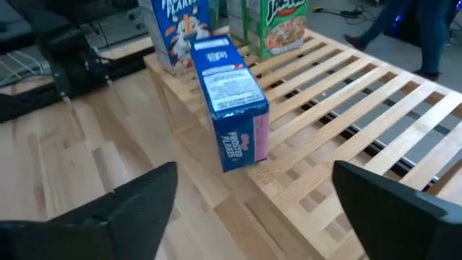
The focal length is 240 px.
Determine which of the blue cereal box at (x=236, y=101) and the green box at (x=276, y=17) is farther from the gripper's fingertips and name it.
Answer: green box
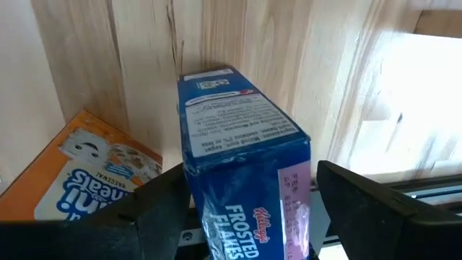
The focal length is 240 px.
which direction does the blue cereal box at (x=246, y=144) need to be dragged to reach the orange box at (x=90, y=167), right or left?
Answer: left
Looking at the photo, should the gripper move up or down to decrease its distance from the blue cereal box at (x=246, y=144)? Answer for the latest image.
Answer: up
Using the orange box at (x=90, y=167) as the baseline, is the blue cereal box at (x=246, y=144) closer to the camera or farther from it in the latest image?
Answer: closer
